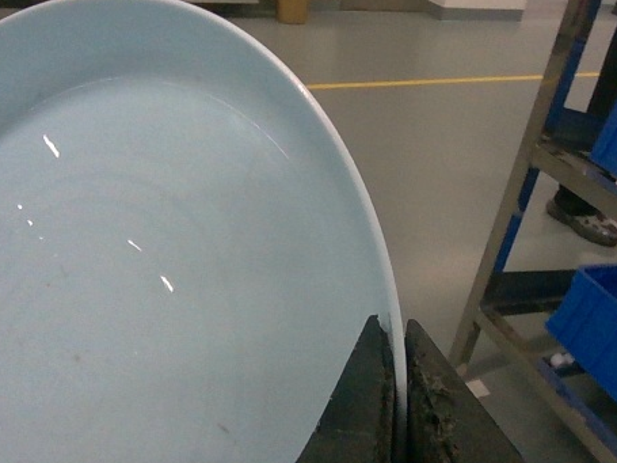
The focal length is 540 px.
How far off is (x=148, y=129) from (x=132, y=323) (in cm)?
4.8

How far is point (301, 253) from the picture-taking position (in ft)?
0.387

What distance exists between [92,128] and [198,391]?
0.246ft

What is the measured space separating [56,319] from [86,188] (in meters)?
0.034

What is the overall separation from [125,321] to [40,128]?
0.062 m

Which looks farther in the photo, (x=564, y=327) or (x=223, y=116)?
(x=564, y=327)

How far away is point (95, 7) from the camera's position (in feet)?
0.428

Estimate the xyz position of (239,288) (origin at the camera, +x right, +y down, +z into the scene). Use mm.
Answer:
(-15, 13, 123)

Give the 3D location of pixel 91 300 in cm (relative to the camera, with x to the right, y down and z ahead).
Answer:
(-5.3, 1.7, 13.6)

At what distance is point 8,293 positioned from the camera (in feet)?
0.479

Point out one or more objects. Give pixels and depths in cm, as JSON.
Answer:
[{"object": "stainless-steel shelf", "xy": [548, 120], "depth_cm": 97.4}, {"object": "pale blue tray", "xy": [129, 270], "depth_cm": 13.4}]

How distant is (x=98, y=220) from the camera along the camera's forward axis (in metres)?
0.141

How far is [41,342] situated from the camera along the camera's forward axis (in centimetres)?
13.9

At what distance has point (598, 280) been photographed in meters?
1.177

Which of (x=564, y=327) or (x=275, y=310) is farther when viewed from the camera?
(x=564, y=327)

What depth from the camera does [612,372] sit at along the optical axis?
3.476 feet

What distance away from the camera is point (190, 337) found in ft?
0.408
